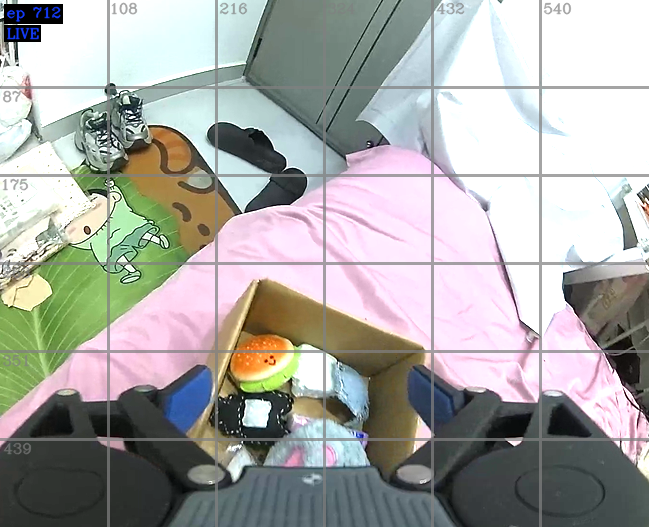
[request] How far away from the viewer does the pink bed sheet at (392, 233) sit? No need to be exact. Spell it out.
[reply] forty-seven centimetres
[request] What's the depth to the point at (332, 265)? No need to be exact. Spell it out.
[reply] forty centimetres
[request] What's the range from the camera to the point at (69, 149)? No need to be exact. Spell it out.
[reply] eighty-four centimetres
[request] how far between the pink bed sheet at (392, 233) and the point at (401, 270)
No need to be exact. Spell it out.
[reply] six centimetres
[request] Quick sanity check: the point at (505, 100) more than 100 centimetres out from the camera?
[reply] no
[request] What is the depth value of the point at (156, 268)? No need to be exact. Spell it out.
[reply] seventy-eight centimetres
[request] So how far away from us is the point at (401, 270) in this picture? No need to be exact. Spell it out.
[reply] forty-four centimetres
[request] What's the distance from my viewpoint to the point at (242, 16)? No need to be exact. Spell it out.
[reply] one hundred ten centimetres
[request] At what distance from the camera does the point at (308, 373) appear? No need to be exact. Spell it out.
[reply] twenty-nine centimetres
